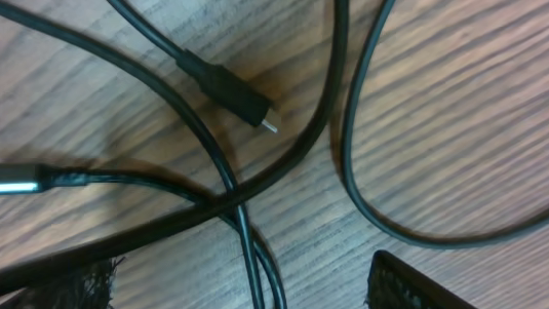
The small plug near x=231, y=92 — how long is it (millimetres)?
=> 43 mm
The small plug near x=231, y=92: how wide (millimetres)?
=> 11 mm
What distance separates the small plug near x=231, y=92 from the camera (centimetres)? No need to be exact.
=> 11 cm
